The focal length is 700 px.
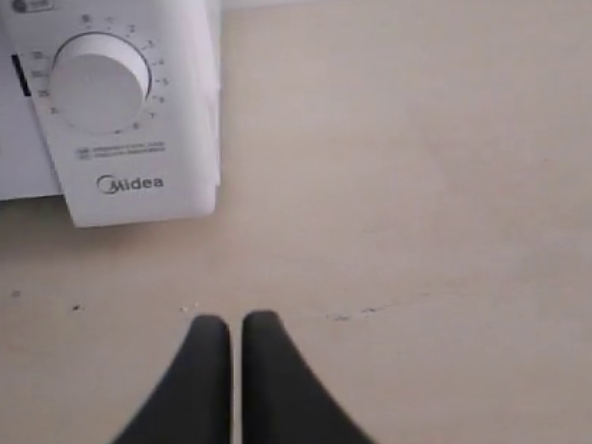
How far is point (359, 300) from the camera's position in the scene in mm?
368

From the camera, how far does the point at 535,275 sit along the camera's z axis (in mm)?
375

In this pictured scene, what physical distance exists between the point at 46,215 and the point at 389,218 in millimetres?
212

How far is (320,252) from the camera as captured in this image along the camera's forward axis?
396mm

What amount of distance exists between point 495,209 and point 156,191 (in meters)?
0.193

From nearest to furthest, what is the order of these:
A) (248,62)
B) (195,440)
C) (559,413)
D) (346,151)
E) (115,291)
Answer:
(195,440) → (559,413) → (115,291) → (346,151) → (248,62)

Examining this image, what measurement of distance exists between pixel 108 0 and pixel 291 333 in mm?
180

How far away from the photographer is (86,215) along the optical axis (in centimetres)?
38.9

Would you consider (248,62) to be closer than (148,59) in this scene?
No

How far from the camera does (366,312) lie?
36.1cm

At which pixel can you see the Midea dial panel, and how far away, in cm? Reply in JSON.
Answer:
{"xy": [98, 78], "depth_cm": 31.7}

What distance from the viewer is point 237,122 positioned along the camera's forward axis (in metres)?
0.508

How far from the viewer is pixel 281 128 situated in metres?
0.499

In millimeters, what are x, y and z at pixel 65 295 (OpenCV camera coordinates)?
(-126, 40, 381)

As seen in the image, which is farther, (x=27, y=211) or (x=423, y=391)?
(x=27, y=211)

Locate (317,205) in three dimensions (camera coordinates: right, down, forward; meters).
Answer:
(0.013, -0.010, 0.429)

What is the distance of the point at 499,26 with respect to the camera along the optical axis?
1.963ft

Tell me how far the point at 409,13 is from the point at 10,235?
1.301 feet
